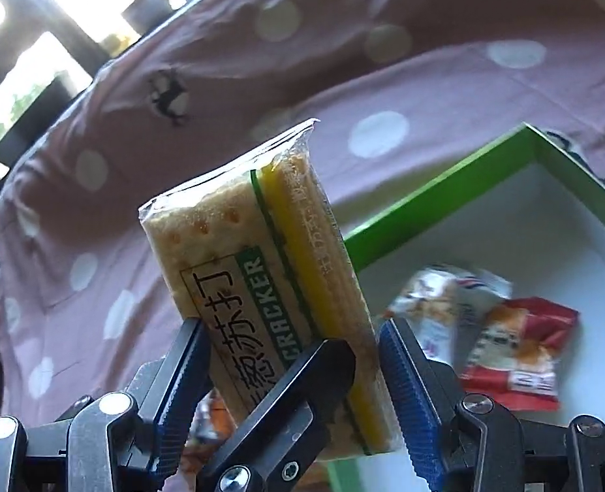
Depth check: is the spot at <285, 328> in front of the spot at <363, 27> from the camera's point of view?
Yes.
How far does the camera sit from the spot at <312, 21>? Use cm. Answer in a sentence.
By my estimate, the spot at <312, 21> is 49.7 centimeters from the camera.
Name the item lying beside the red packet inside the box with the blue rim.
The rim is green; a whitish packet.
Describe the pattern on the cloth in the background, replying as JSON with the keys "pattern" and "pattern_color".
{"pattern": "polka dots", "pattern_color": "white"}
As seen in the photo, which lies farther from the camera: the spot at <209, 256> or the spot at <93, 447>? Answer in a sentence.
Out of the spot at <209, 256> and the spot at <93, 447>, the one further from the camera is the spot at <209, 256>.
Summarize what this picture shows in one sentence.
A black gripper holds a clear-wrapped pack of crackers above a spotted cloth, next to an open box with small snack packets in it.
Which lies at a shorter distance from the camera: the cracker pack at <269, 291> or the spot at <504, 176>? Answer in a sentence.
Of the cracker pack at <269, 291> and the spot at <504, 176>, the lower depth value goes to the cracker pack at <269, 291>.
